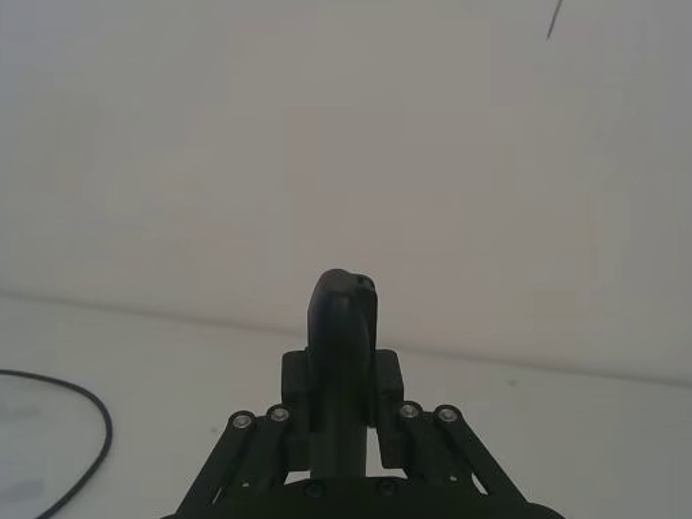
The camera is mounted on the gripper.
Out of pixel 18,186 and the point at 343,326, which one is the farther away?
pixel 18,186
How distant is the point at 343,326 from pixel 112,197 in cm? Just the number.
47.1
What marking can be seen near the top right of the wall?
There is a short, thin, dark slanted line.
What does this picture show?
A dark robotic gripper points towards a plain pale wall above a pale surface, with a dark cable curving in at the lower left.
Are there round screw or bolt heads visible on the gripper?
Yes, there are several.
